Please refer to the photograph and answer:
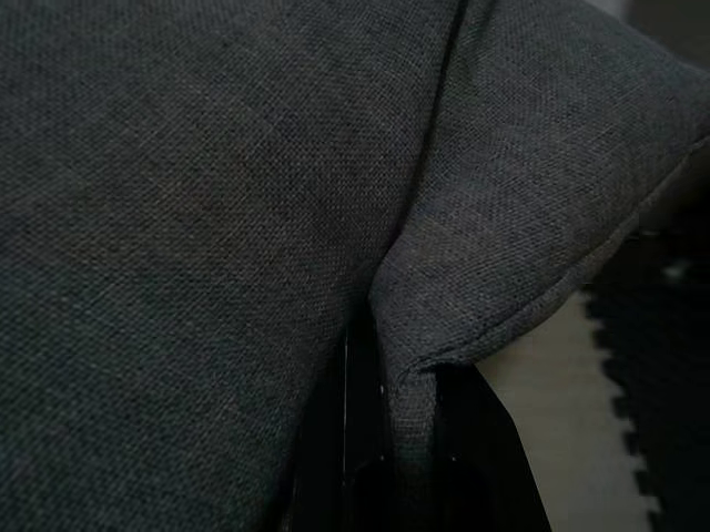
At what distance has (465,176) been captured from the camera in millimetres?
84

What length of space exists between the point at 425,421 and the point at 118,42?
7.7cm

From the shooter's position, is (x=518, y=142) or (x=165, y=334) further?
(x=518, y=142)

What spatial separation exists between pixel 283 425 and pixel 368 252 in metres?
0.035

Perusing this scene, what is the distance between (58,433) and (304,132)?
0.186ft

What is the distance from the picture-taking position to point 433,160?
0.091m

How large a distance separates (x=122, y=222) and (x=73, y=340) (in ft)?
0.057

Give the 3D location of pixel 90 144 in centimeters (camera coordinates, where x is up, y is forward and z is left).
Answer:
(1.7, 6.7, 3.9)

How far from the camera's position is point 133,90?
0.071 metres

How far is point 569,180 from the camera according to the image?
0.083 m

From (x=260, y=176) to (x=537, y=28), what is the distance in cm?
7.4

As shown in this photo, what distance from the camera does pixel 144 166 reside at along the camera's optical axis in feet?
0.222

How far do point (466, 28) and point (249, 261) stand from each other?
2.80 inches

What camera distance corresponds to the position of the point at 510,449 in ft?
0.208

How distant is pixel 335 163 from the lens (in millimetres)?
81

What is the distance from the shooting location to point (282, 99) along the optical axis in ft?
0.250

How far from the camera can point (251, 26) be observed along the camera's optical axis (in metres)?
0.079

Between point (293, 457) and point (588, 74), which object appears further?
point (588, 74)

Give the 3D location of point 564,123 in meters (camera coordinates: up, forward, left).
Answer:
(0.028, 0.093, -0.044)

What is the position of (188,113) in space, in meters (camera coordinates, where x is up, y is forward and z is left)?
(0.023, 0.071, 0.026)
